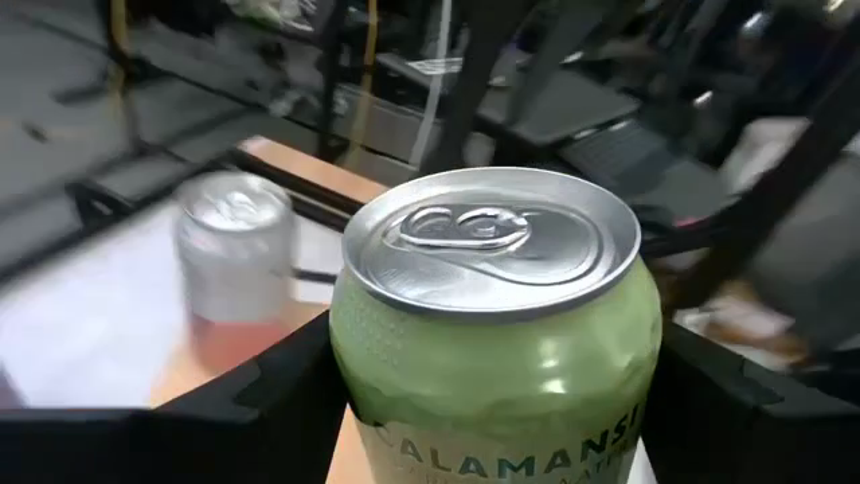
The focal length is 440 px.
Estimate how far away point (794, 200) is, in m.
0.447
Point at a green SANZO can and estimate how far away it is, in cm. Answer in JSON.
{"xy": [497, 301], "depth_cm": 6.9}
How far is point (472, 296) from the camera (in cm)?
7.0
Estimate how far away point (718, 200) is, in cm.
100.5
